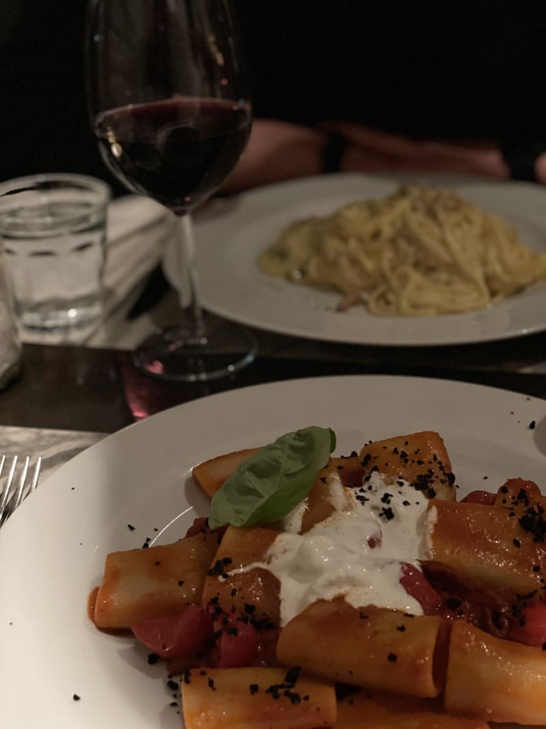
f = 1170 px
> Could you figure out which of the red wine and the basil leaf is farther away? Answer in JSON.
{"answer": "red wine"}
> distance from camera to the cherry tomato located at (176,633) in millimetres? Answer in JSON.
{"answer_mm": 427}
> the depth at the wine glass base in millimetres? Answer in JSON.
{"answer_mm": 636}
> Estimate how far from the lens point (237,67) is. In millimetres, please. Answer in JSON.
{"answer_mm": 601}
